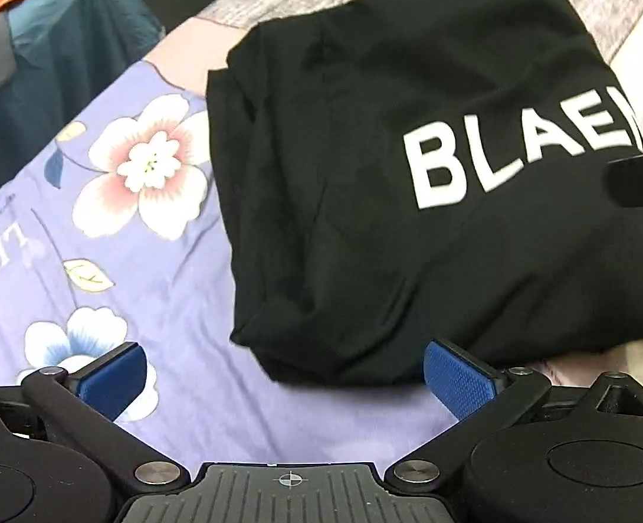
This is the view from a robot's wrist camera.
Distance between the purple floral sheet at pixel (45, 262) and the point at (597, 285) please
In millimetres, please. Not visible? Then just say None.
About 430 mm

